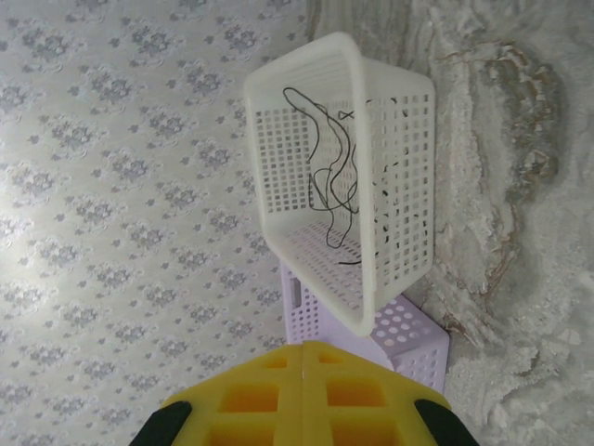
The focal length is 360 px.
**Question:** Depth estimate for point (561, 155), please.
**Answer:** Approx. 0.237 meters.

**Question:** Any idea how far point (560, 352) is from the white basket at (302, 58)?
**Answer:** Approx. 0.325 meters.

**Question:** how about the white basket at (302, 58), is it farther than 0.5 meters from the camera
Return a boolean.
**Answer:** False

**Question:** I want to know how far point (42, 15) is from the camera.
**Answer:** Approx. 0.457 meters.

